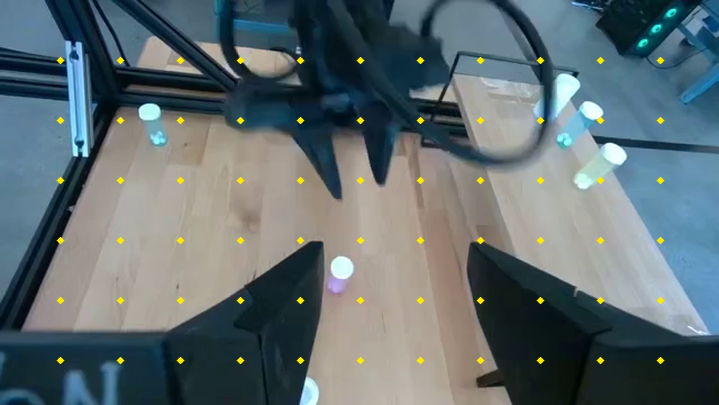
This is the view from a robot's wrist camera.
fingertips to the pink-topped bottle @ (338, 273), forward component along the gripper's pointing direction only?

~27.0 cm

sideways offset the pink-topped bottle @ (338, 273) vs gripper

left by 3.4 cm

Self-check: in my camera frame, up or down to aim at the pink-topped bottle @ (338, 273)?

down

